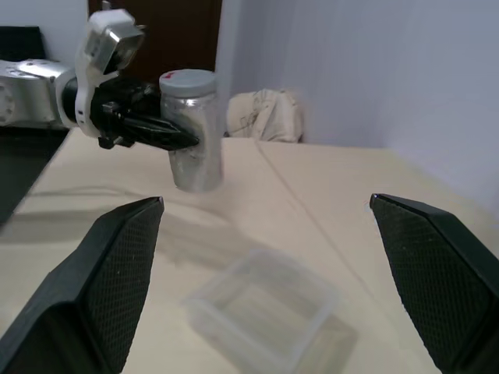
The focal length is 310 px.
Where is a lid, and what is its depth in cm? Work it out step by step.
Pixel: (185, 83)
Endpoints: (159, 83), (215, 83)
Span in pixels = 215 - 159 = 56 px
Physical span ≈ 5.2 cm
Depth = focal length × physical span / span in pixels = 310 × 5.2 / 56 = 28.8 cm
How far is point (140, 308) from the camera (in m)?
0.081
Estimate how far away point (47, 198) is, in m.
0.407
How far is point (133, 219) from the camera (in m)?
0.079
